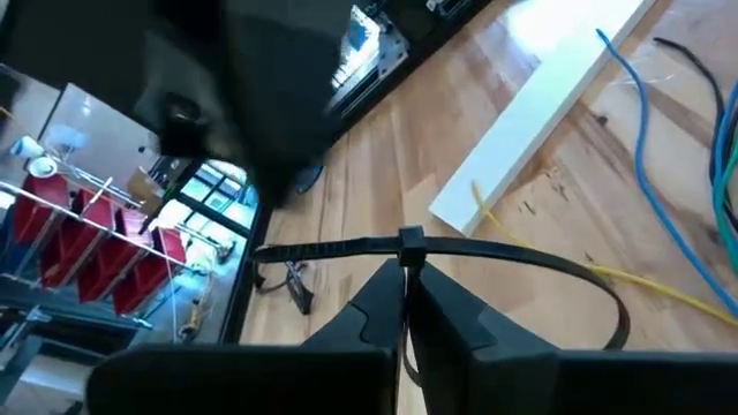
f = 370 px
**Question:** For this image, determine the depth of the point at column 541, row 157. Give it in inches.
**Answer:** Roughly 9.8 in.

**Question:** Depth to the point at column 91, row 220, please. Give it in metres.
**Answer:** Roughly 2.510 m.

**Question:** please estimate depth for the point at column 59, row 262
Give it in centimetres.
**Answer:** Roughly 265.7 cm.

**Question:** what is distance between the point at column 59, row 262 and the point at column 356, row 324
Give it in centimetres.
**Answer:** Roughly 344.9 cm.

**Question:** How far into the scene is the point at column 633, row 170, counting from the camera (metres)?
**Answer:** Roughly 0.197 m.

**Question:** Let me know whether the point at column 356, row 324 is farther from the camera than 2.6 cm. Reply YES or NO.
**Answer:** YES.

